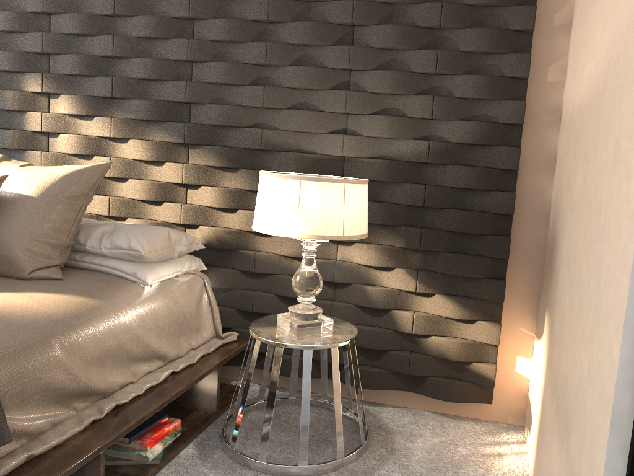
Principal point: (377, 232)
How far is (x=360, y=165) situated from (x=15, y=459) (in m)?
1.68

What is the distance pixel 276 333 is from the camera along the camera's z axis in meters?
2.16

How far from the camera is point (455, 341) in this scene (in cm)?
251

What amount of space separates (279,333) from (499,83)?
4.64 ft

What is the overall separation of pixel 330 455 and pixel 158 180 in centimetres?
158

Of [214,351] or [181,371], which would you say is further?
[214,351]

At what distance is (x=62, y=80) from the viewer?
2.78 meters

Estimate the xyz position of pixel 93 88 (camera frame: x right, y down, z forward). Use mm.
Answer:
(-1436, -727, 2758)

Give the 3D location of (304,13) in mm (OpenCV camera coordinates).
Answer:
(-333, -1017, 2529)

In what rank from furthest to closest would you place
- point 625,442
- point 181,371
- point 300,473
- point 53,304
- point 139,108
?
point 139,108, point 181,371, point 300,473, point 53,304, point 625,442

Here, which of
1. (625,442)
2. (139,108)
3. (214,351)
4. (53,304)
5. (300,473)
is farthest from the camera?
(139,108)

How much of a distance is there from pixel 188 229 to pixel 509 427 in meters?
1.84

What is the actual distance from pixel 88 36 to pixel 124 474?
2.10 meters

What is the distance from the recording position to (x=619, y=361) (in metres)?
1.05

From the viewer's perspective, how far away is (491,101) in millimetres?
2409

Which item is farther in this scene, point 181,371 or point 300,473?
point 181,371

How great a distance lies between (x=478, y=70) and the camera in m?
2.41

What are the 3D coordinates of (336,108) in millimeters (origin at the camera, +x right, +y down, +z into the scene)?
(-186, -574, 2517)

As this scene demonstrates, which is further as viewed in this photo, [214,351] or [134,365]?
[214,351]

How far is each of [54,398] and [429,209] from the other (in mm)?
1618

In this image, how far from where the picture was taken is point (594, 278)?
1351 millimetres

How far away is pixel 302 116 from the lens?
2539 mm

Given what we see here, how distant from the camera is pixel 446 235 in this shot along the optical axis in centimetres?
250
